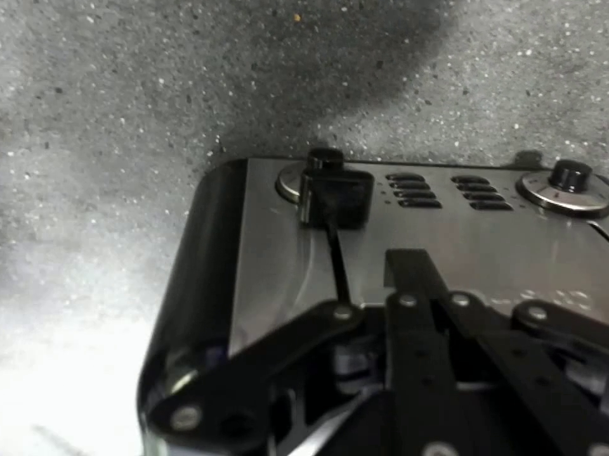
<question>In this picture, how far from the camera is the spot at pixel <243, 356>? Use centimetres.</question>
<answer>Approximately 10.4cm</answer>
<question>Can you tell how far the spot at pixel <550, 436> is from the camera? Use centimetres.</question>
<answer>Approximately 7.4cm</answer>
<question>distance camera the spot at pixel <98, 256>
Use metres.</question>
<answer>Approximately 0.318m</answer>
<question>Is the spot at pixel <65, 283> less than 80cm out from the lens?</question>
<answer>Yes</answer>
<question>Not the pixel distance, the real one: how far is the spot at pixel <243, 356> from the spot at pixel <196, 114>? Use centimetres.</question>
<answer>Approximately 19.7cm</answer>
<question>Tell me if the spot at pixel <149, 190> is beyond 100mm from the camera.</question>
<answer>Yes</answer>
